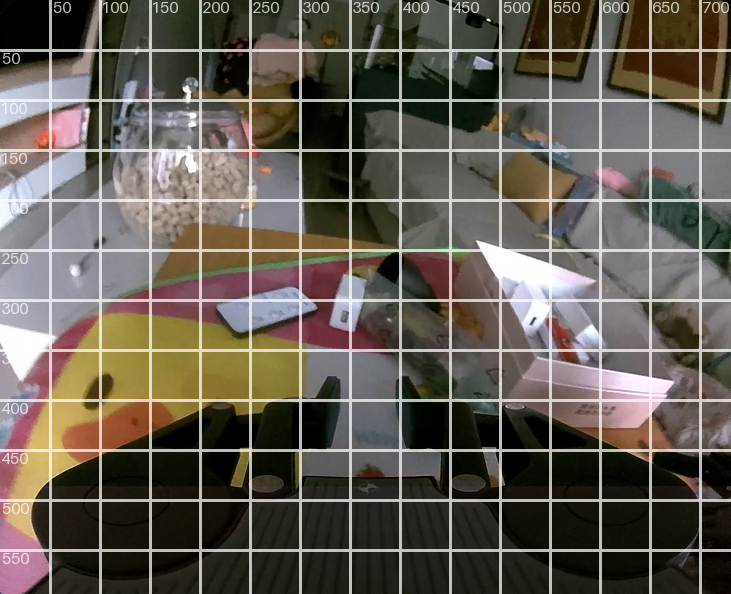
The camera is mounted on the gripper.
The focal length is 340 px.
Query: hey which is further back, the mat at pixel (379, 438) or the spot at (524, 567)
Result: The mat at pixel (379, 438).
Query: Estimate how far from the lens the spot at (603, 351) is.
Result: About 32.3 centimeters.
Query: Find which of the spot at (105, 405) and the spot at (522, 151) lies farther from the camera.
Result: The spot at (522, 151).
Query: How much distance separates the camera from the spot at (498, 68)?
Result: About 194.2 centimeters.
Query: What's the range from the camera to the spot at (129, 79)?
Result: About 206.0 centimeters.
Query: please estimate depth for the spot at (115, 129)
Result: About 210.1 centimeters.
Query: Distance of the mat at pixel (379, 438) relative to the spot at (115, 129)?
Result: About 331.4 centimeters.
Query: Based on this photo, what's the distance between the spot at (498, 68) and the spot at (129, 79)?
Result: About 317.7 centimeters.
